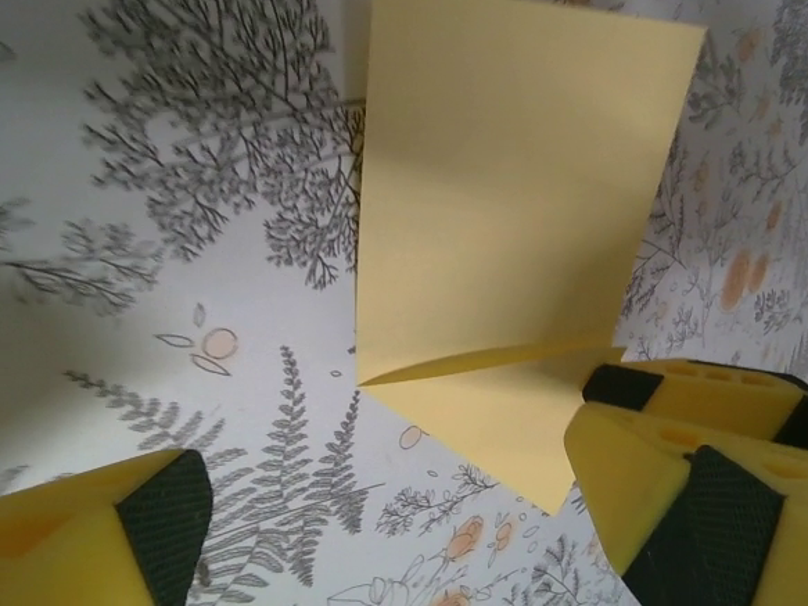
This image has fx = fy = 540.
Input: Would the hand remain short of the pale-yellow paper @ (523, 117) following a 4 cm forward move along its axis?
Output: Yep
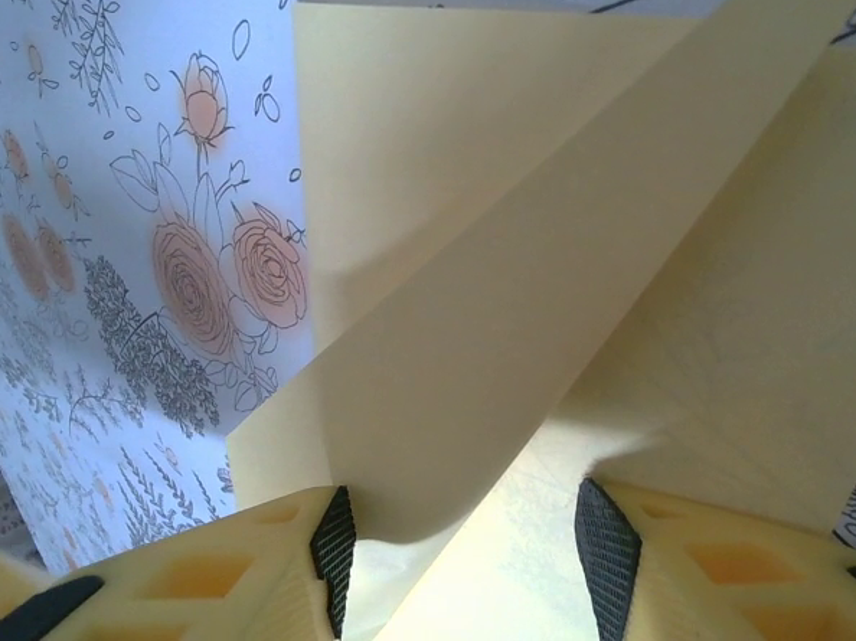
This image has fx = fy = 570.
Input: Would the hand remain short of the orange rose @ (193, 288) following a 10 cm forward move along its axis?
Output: Nope
